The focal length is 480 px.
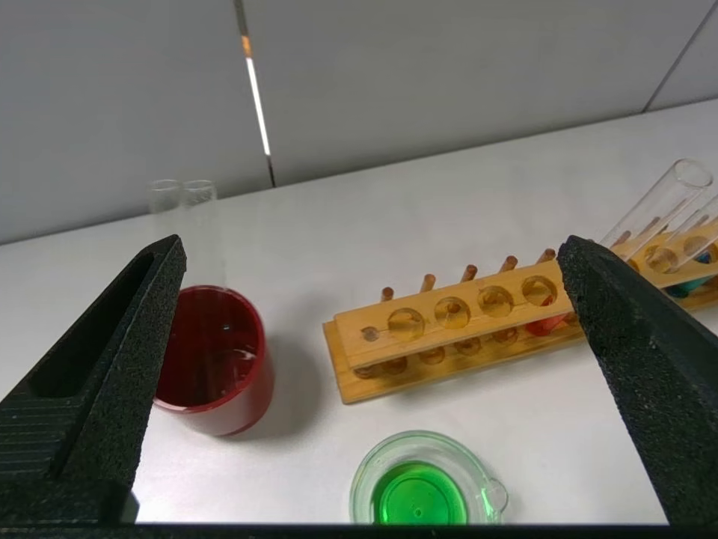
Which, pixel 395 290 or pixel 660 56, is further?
pixel 660 56

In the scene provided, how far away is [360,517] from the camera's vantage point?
320mm

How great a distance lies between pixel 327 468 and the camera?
1.114 ft

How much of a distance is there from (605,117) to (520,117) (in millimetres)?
110

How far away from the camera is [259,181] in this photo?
1.522 ft

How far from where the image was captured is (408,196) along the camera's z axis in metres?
0.47

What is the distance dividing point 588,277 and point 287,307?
12.45 inches

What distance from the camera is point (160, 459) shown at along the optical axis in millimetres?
340

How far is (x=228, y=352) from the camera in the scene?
14.16 inches

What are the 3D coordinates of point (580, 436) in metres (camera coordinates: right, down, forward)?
(0.158, 0.119, 0.354)

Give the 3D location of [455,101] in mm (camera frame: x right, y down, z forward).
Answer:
(88, -154, 447)

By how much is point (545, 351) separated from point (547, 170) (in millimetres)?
193

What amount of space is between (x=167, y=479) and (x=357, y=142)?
32.5 centimetres

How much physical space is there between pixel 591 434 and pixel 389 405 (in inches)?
5.75

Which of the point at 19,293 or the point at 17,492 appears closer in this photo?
the point at 17,492

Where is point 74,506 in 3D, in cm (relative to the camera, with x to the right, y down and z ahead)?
(-3.5, 2.9, 5.7)

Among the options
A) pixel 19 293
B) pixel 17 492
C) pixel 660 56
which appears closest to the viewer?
pixel 17 492

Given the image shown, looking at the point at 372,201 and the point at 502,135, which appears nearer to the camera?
the point at 372,201

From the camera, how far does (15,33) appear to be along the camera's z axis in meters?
0.29

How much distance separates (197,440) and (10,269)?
0.25 meters

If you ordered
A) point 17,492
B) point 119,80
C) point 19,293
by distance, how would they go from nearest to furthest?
point 17,492 < point 119,80 < point 19,293

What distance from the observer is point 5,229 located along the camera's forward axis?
0.42m

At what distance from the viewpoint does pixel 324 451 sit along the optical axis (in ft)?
1.13
